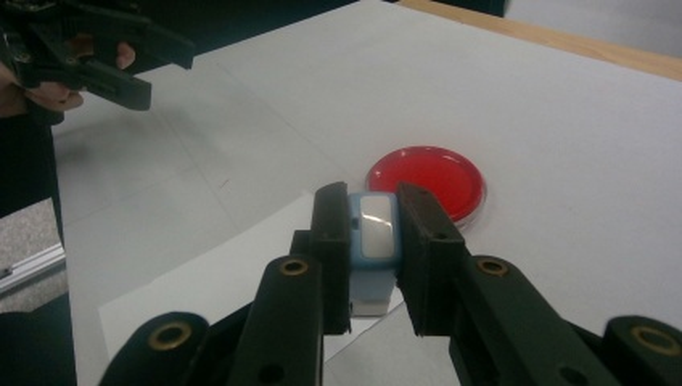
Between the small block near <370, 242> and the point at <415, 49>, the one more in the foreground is the small block near <370, 242>.
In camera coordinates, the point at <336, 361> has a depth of 172 mm.
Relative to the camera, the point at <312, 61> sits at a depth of 426 mm.
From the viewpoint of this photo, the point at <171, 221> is 256 mm away.
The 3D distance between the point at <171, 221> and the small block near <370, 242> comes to 211 mm.
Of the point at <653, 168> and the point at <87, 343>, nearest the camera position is the point at <87, 343>.
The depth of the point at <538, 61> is 370 mm.
